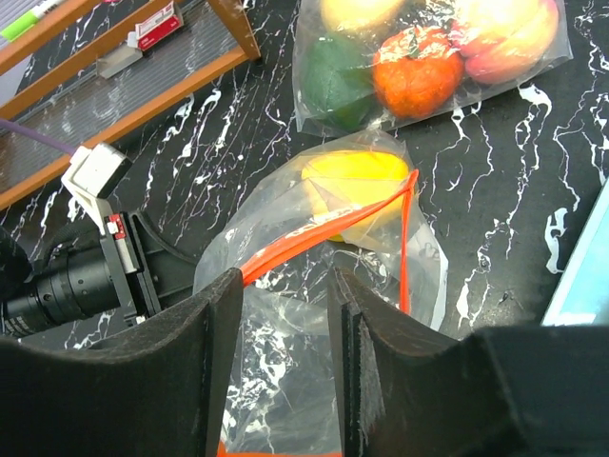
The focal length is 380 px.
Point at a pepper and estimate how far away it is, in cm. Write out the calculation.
Position in the image: (417, 70)
Edges: (386, 41), (445, 100)
Apparent size = sqrt((445 - 386)^2 + (100 - 41)^2) = 83 px
True size ≈ 7.3 cm
Depth = focal length * true size / apparent size = 380 * 7.3 / 83 = 33.4 cm
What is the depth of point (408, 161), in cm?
31.7
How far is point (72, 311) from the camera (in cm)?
30.0
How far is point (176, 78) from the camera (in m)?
0.483
